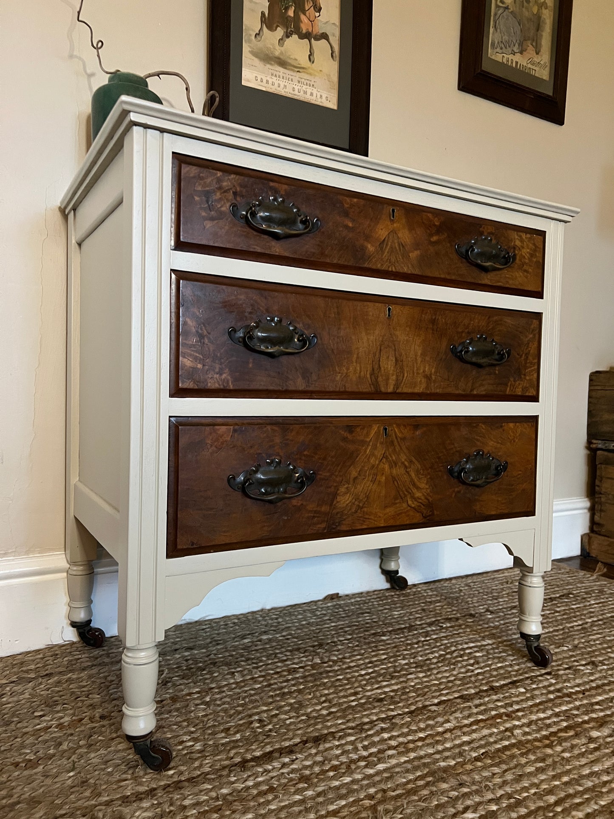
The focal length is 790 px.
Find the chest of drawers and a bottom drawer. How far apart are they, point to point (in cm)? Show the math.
Chest of drawers: at (294, 373), depth ≈ 119.4 cm
Bottom drawer: at (340, 476), depth ≈ 124.1 cm
Difference across the image ≈ 17.4 cm
Depth difference = 124.1 - 119.4 = 4.7 cm
Total distance = √(difference across the image² + depth difference²) = √(17.4² + 4.7²) = 18.0 cm
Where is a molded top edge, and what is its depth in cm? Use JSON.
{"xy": [278, 145], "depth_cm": 115.5}
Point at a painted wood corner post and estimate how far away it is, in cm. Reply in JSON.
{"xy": [142, 447], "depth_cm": 108.4}
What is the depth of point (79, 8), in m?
1.44
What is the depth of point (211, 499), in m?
1.13
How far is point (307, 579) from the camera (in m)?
1.71
